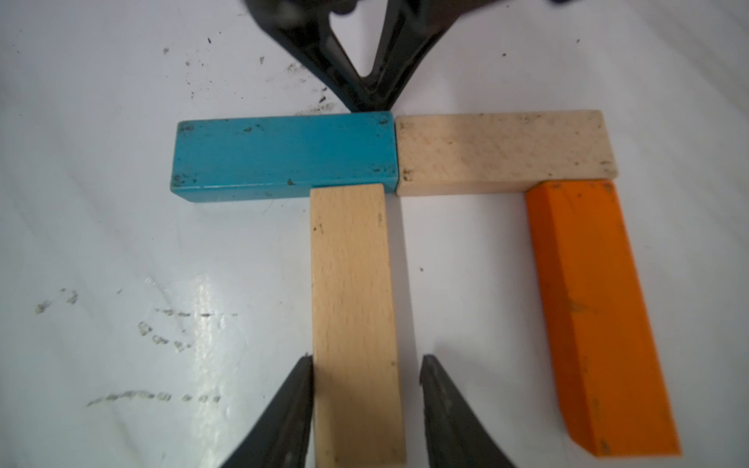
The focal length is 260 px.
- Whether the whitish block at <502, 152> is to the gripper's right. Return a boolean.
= True
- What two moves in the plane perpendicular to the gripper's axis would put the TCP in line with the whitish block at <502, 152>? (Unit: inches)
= right by 2.2; up by 2.5
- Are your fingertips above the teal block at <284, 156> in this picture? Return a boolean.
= False
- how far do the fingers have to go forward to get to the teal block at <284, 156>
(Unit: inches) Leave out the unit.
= 1.6
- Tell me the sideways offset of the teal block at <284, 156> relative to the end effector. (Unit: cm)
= left by 3.3
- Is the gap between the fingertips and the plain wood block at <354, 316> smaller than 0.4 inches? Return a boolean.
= False
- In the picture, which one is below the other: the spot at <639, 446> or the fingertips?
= The spot at <639, 446>
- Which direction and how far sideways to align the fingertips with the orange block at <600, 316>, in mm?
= right by 83
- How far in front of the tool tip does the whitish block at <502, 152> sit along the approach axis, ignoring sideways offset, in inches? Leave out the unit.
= 1.8
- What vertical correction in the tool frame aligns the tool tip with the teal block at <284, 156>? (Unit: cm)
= up by 6.4
